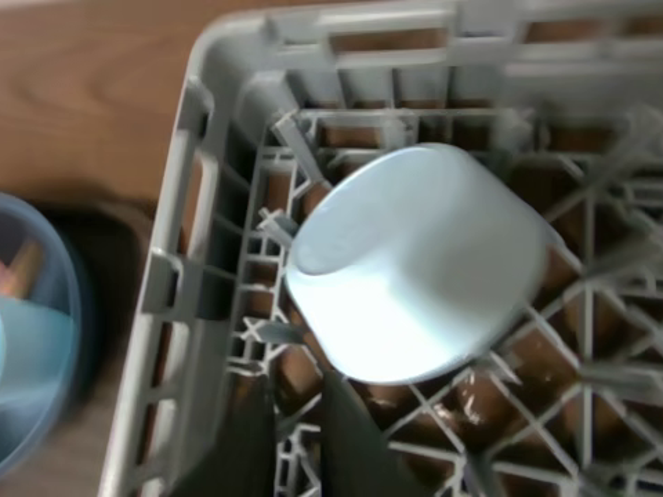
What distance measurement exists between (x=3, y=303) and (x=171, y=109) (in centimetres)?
19.1

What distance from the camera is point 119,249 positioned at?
0.331m

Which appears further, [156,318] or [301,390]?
[301,390]

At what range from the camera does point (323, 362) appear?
27.4 centimetres

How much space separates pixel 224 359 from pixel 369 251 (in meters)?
0.145

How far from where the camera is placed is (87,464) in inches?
11.74

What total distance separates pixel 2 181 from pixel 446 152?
0.390 metres

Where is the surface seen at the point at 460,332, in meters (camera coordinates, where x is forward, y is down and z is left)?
(0.165, 0.030, -0.046)

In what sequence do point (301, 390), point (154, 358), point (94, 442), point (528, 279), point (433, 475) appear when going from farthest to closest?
point (94, 442), point (301, 390), point (433, 475), point (154, 358), point (528, 279)

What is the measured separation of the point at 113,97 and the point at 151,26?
0.071 metres

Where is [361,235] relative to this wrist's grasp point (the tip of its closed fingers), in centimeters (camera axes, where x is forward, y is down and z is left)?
(8.7, -4.0, -2.1)

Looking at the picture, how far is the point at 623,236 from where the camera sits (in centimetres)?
25.4

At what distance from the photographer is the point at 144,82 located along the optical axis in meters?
0.364

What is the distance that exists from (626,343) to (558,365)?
1.35 inches

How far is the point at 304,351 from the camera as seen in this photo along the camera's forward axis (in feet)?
0.907

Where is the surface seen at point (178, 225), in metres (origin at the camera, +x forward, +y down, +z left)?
(0.224, -0.012, 0.079)

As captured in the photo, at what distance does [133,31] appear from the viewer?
1.246 feet

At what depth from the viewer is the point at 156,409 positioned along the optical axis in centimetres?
22.7

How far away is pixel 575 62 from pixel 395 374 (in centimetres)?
17.7

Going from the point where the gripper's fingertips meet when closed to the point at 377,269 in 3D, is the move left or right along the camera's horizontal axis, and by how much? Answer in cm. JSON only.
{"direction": "right", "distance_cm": 2.6}

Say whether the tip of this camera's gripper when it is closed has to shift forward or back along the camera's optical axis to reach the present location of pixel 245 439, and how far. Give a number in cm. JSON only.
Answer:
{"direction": "back", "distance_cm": 3.0}

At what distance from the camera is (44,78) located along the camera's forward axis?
0.390 m

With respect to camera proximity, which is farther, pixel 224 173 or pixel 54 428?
pixel 54 428

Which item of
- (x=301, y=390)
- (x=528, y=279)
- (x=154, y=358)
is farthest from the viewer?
(x=301, y=390)

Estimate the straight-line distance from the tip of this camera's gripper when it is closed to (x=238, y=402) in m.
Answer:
0.202

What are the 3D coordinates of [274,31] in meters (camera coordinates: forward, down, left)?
(0.237, -0.117, 0.031)

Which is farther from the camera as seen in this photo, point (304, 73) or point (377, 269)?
point (304, 73)
